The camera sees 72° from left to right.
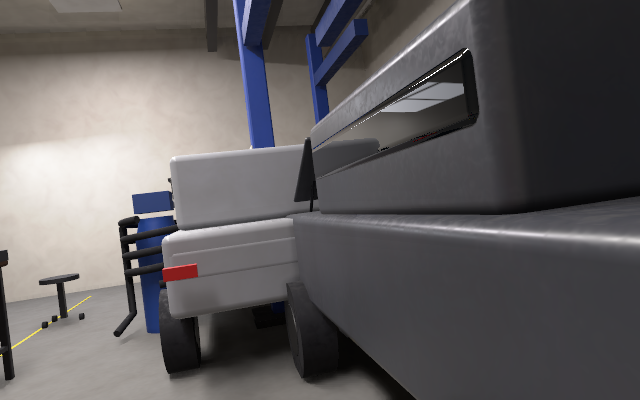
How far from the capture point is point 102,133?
24.831 feet

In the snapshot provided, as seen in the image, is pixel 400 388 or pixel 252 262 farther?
pixel 252 262

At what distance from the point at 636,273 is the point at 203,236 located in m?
2.349

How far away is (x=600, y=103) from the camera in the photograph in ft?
2.789

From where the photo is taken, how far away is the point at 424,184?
3.639 ft

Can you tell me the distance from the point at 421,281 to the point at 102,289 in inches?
293.49

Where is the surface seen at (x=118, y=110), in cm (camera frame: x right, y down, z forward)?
(-350.0, -155.5, 764.0)

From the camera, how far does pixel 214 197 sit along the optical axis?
3031 mm

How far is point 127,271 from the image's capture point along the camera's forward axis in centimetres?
395.8

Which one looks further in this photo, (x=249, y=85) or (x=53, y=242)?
(x=53, y=242)

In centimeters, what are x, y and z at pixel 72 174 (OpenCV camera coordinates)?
(-418.7, -43.1, 744.0)

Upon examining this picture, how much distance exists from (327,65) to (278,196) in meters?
2.743

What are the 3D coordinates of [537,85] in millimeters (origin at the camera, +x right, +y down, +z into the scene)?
(405, -213, 818)

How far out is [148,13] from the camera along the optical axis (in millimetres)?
7191

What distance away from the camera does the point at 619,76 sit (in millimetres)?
863

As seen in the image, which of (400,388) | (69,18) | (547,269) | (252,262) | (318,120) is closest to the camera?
(547,269)

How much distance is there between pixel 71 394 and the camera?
2756 mm

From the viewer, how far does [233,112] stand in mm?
8096

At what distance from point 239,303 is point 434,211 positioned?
182.5cm

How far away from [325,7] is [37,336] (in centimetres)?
598.9

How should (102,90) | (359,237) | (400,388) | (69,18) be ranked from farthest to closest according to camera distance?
(102,90) → (69,18) → (400,388) → (359,237)

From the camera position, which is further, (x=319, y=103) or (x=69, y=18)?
(x=69, y=18)

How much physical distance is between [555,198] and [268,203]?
243.1cm
